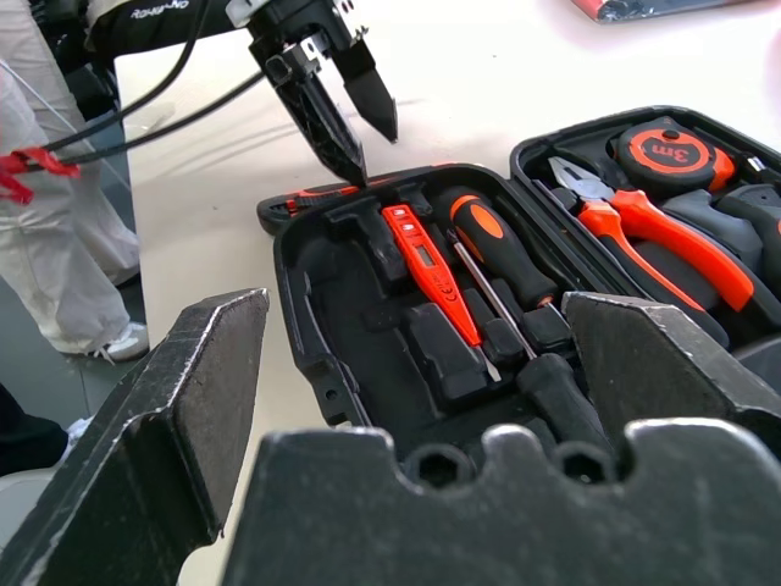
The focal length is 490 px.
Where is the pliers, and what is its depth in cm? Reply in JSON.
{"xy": [616, 216], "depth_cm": 23.7}
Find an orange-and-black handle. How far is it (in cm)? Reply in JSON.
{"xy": [486, 235], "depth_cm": 24.5}
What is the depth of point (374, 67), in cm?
28.7
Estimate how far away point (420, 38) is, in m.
0.44
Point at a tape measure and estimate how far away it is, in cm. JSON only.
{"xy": [665, 159], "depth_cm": 26.8}
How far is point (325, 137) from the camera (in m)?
0.26
